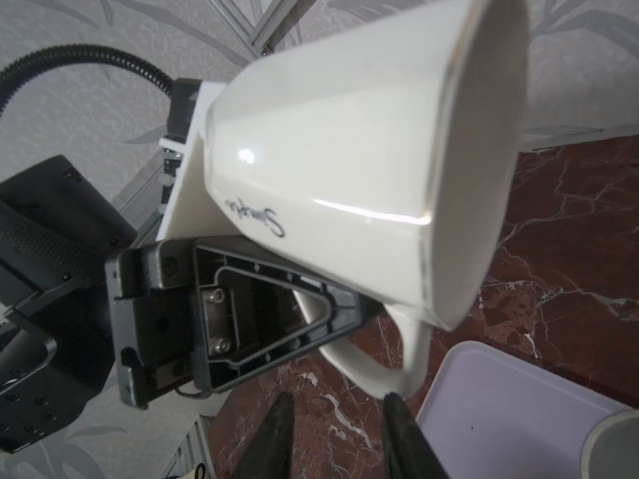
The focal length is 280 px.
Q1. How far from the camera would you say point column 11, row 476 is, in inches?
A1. 21.2

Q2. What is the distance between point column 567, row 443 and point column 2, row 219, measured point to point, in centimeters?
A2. 42.0

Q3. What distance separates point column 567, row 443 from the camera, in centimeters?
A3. 23.5

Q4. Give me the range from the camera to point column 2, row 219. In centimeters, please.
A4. 14.5

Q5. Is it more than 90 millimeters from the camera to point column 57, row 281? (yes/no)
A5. yes

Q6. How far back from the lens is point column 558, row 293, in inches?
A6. 11.9

